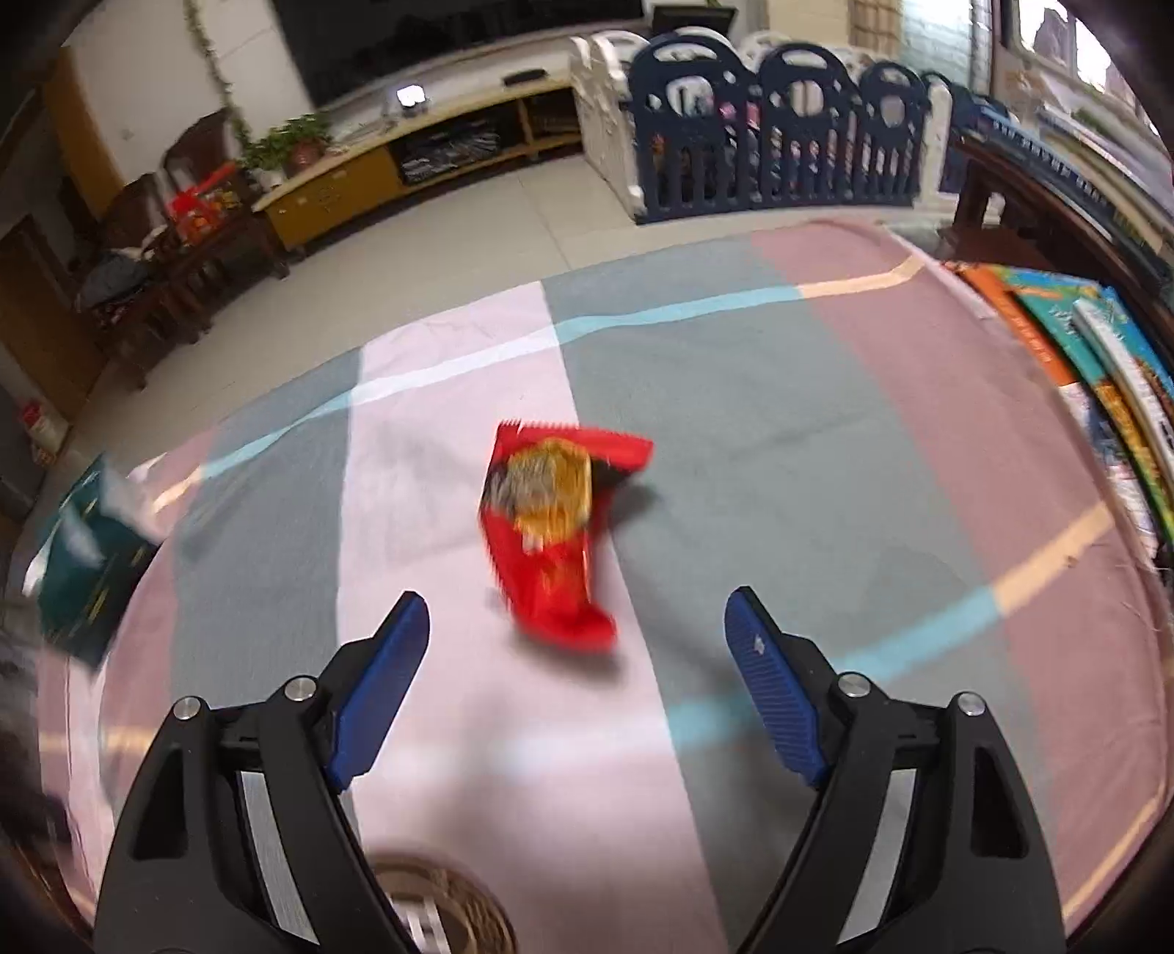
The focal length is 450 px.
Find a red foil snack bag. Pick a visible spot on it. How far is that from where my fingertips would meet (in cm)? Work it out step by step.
Where the fingertips would meet: at (585, 600), depth ~ 12.9 cm
Red foil snack bag: at (552, 478), depth ~ 15.8 cm
Ahead = object depth - fingertip depth = 15.8 - 12.9 = 2.9 cm
Right of the fingertips ~ -1.1 cm
Down from the fingertips ~ -3.5 cm
Distance = sqrt(ahead**2 + right**2 + down**2) = sqrt(2.9**2 + (-1.1)**2 + (-3.5)**2) = 4.7 cm
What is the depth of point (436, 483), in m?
0.214
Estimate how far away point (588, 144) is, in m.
1.483
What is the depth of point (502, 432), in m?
0.190
